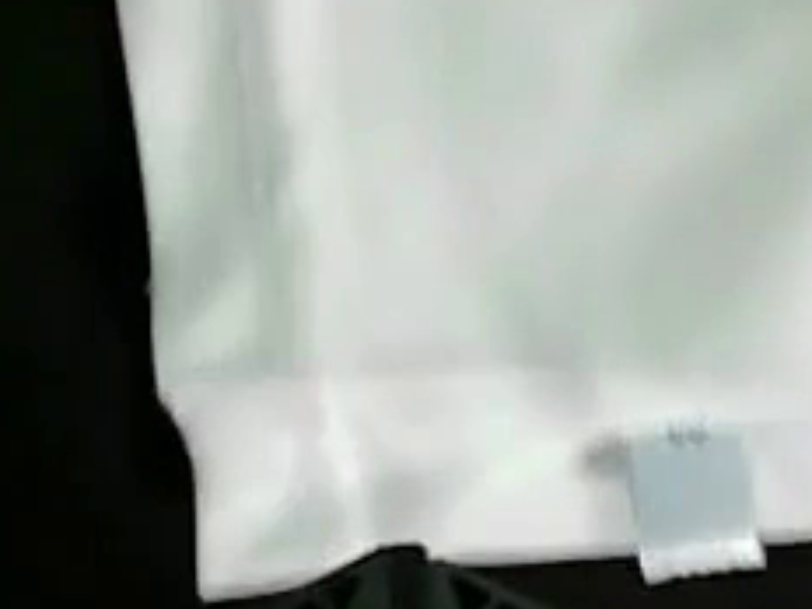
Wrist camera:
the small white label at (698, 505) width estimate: 1.3 cm
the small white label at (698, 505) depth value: 18.1 cm
